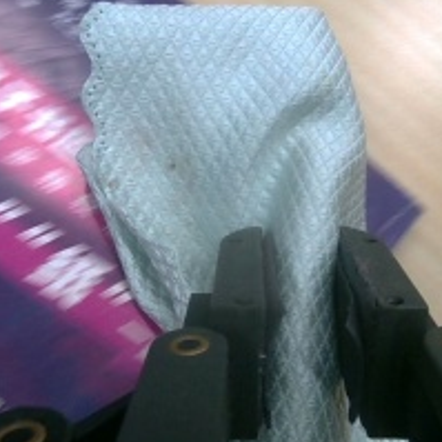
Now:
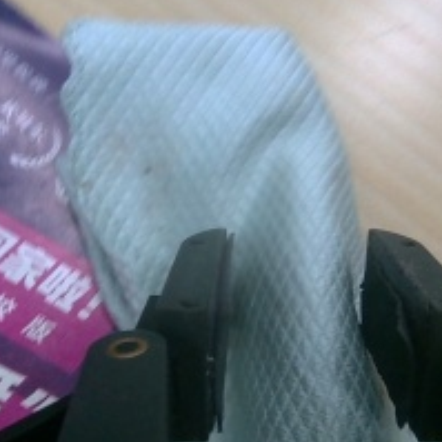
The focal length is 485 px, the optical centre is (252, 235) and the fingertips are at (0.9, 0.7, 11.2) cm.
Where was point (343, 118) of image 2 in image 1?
[409, 70]
